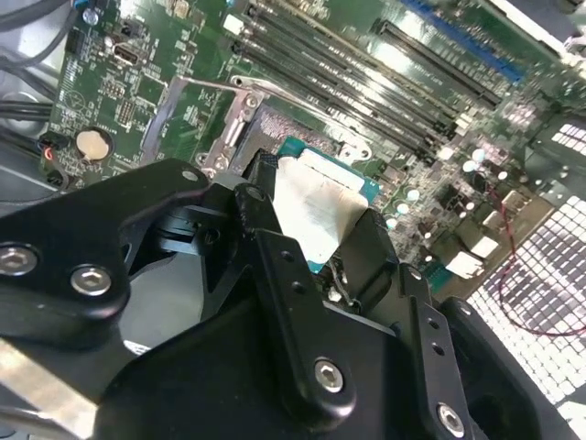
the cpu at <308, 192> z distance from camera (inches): 6
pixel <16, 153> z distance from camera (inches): 10
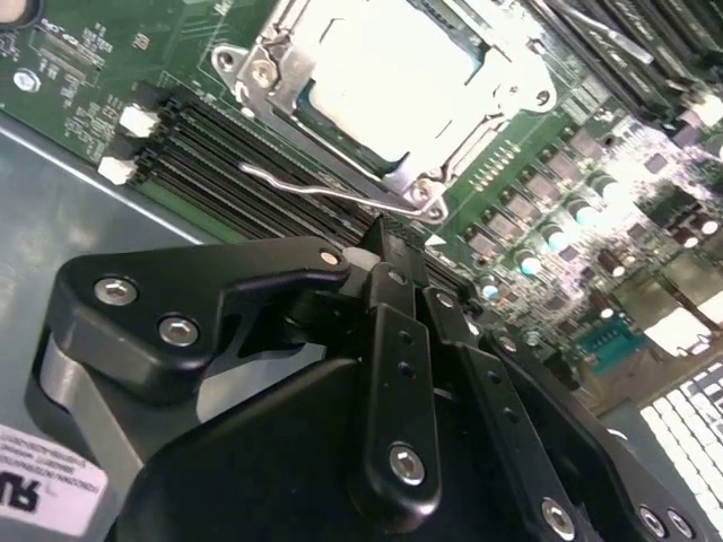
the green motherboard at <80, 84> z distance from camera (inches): 6
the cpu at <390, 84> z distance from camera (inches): 6
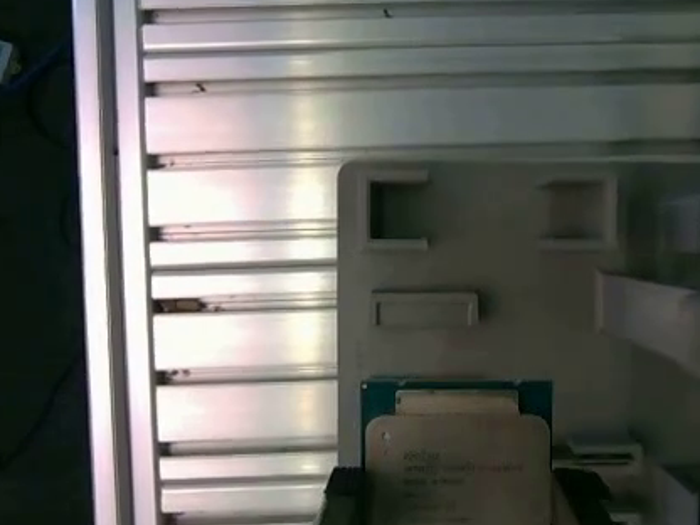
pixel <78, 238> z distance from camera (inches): 48
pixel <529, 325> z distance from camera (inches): 14
